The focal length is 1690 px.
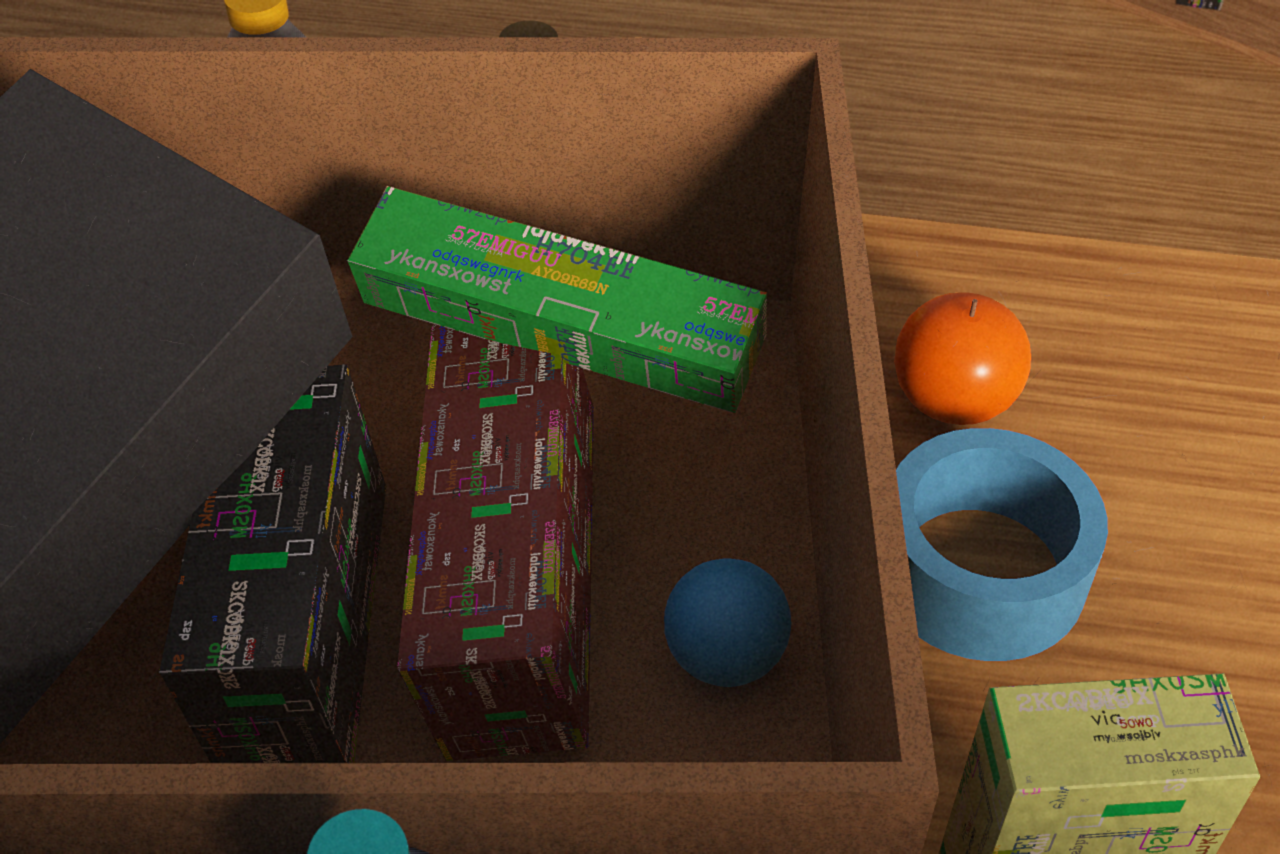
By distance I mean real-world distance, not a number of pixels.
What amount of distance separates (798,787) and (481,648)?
0.180m

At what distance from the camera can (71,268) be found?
0.688 meters

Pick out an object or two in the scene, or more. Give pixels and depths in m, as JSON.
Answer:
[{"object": "ball", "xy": [727, 622], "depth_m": 0.729}]

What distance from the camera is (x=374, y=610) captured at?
0.794 metres

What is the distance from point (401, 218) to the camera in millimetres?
787

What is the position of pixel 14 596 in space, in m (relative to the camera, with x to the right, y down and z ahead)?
(-0.234, 0.063, 0.633)

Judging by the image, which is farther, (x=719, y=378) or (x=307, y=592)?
(x=719, y=378)

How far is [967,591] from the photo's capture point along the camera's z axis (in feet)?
2.454

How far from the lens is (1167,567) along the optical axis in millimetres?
816

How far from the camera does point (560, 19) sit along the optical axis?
258.5cm

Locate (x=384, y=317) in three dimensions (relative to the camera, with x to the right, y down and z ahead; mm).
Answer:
(-139, -59, 918)

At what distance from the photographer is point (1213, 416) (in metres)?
0.879

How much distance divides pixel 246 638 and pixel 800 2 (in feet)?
6.949

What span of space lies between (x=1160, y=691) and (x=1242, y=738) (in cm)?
3.0

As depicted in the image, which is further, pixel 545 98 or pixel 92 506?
pixel 545 98

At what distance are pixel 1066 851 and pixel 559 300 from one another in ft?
1.069

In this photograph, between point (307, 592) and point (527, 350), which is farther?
point (527, 350)

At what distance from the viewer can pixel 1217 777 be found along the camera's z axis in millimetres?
552
